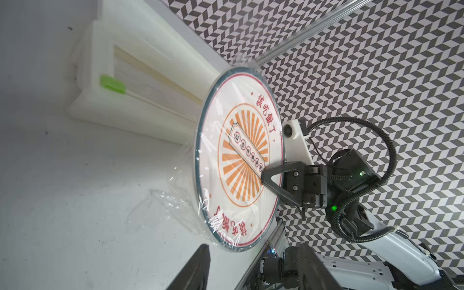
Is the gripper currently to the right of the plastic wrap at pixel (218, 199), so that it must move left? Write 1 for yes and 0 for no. 1
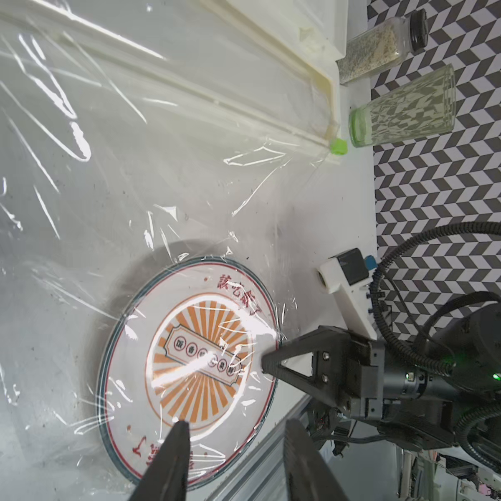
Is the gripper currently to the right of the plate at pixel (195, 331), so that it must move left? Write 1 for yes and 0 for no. 1
